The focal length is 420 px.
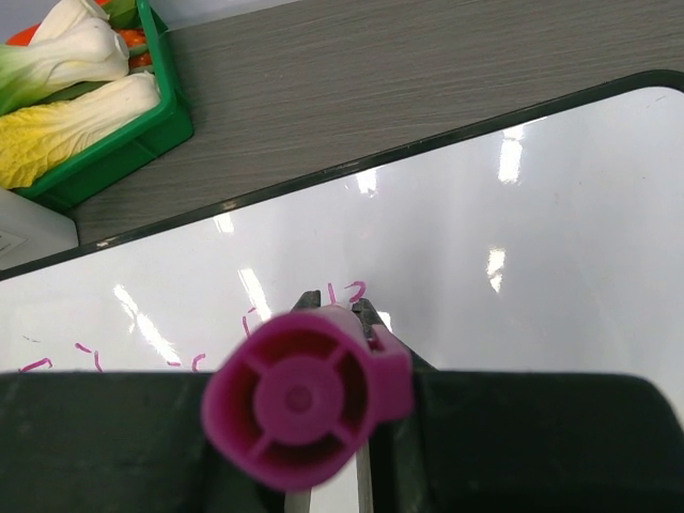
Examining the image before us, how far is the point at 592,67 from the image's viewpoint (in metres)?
0.359

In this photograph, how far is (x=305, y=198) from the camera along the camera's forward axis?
0.185 metres

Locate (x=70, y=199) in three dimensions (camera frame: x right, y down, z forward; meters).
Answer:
(-0.314, -0.065, 0.476)

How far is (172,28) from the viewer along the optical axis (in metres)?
0.554

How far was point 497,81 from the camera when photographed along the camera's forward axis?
0.382 meters

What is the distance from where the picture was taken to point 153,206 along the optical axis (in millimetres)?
461

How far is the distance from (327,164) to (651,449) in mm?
395

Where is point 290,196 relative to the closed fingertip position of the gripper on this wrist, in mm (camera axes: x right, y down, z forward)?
(-21, -45, 37)

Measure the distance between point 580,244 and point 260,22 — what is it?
479 mm

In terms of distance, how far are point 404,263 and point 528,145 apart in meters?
0.068

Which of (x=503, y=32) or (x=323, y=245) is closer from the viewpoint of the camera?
(x=323, y=245)

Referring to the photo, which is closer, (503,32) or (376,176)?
(376,176)

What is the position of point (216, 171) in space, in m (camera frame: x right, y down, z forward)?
(-0.137, -0.091, 0.450)

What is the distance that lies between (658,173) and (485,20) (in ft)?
1.063

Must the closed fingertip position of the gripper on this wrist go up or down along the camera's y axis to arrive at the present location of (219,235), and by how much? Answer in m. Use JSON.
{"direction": "up", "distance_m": 0.028}

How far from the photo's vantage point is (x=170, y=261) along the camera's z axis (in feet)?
0.683

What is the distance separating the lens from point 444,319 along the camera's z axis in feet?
0.606

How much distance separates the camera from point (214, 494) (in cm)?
3.9

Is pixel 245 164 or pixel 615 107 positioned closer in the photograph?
pixel 615 107

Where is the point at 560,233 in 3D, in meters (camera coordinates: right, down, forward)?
(0.087, -0.009, 0.166)

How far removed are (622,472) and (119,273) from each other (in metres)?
0.232

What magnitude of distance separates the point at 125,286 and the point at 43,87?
342 millimetres

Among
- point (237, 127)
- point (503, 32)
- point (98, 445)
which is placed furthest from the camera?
point (237, 127)

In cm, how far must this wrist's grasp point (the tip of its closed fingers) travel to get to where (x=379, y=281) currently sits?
4.2

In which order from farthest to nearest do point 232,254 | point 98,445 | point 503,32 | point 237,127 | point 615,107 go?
point 237,127 > point 503,32 > point 232,254 > point 615,107 > point 98,445

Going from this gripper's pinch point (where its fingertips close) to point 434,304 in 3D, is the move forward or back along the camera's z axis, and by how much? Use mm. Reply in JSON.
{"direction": "forward", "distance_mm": 35}

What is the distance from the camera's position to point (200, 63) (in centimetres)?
51.2
